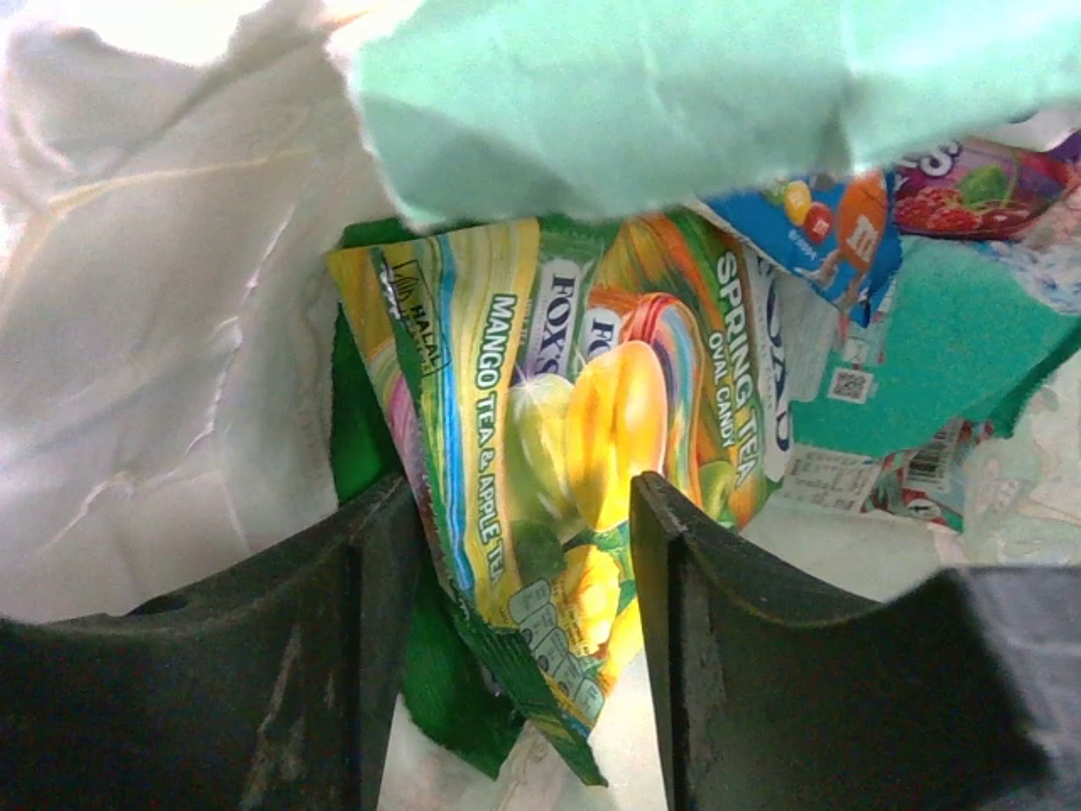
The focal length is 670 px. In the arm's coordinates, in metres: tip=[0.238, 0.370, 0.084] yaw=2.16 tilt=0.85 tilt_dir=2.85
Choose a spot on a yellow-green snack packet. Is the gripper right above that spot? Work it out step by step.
Yellow-green snack packet: at (575, 423)
Going straight down, the gripper lands at: (539, 475)
Error right in the picture ≈ 0.001 m
Error up in the picture ≈ 0.016 m
Picture right, in the arm's axes = (cos(yaw), sin(yaw)) = (cos(2.16), sin(2.16)) = (-0.556, 0.831)
Picture up, in the arm's axes = (-sin(yaw), cos(yaw)) = (-0.831, -0.556)
Move = error right × picture right + error up × picture up = 0.001 × (-0.556, 0.831) + 0.016 × (-0.831, -0.556) = (-0.014, -0.008) m
Target = tip + move = (0.238, 0.370) + (-0.014, -0.008) = (0.224, 0.362) m
Length of the move = √((-0.014)² + (-0.008)²) = 0.016 m
Lined up (within 0.02 m)? 0.016 < 0.02, so yes
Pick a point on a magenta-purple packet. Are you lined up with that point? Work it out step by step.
Magenta-purple packet: at (963, 179)
Going straight down, the gripper lands at: (539, 475)
Error right in the picture ≈ 0.133 m
Error up in the picture ≈ 0.061 m
Picture right, in the arm's axes = (cos(yaw), sin(yaw)) = (cos(2.16), sin(2.16)) = (-0.556, 0.831)
Picture up, in the arm's axes = (-sin(yaw), cos(yaw)) = (-0.831, -0.556)
Move = error right × picture right + error up × picture up = 0.133 × (-0.556, 0.831) + 0.061 × (-0.831, -0.556) = (-0.125, 0.077) m
Target = tip + move = (0.238, 0.370) + (-0.125, 0.077) = (0.113, 0.447) m
Length of the move = √((-0.125)² + 0.077²) = 0.147 m
Lined up (within 0.02 m)? 0.147 ≥ 0.02, so no
